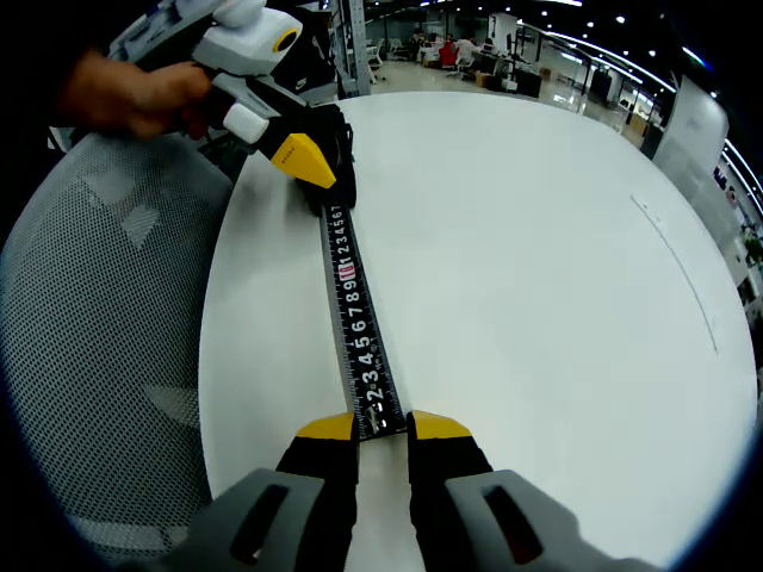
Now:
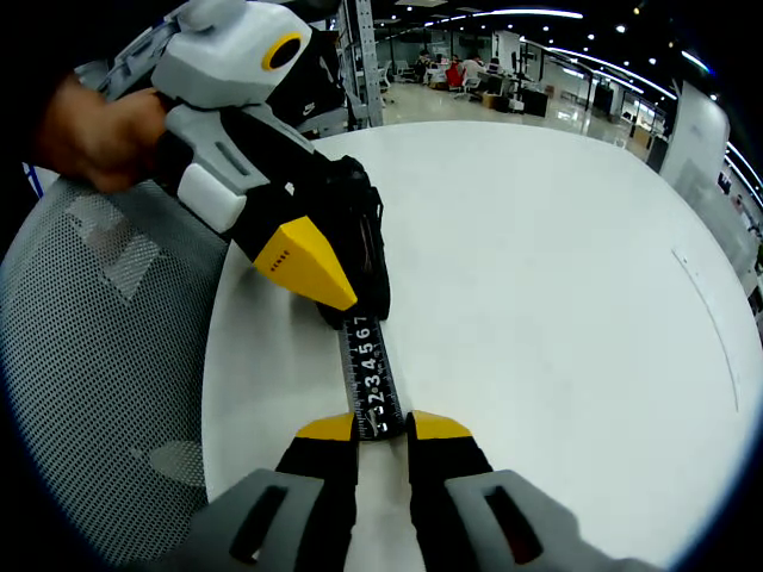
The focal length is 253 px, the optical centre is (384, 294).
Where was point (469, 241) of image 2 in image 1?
[423, 167]
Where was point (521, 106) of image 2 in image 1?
[514, 86]
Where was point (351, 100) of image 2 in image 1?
[341, 76]
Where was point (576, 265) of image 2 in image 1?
[515, 185]
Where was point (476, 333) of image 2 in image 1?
[421, 216]
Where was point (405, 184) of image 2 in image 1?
[380, 135]
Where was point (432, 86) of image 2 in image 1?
[425, 64]
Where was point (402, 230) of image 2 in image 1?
[373, 162]
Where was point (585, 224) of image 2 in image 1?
[533, 163]
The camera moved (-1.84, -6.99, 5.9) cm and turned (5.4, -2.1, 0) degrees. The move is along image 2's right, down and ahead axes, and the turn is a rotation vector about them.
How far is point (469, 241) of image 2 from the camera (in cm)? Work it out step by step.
Same point in image 1: (423, 167)
Lens distortion: too large to triangulate
Depth by eye ≈ 19.6 cm
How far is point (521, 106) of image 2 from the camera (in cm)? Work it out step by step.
Same point in image 1: (514, 86)
Lens distortion: too large to triangulate
Depth by eye ≈ 287.5 cm
